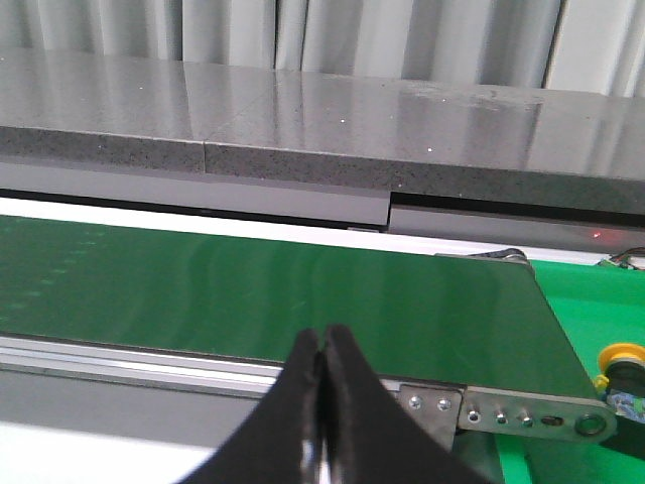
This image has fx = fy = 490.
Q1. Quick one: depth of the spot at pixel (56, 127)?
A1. around 0.585 m

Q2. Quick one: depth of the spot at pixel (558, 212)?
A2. around 0.581 m

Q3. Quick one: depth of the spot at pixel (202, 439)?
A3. around 0.321 m

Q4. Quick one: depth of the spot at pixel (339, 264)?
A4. around 0.388 m

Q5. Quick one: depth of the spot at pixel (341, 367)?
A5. around 0.092 m

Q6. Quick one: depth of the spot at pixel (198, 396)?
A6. around 0.350 m

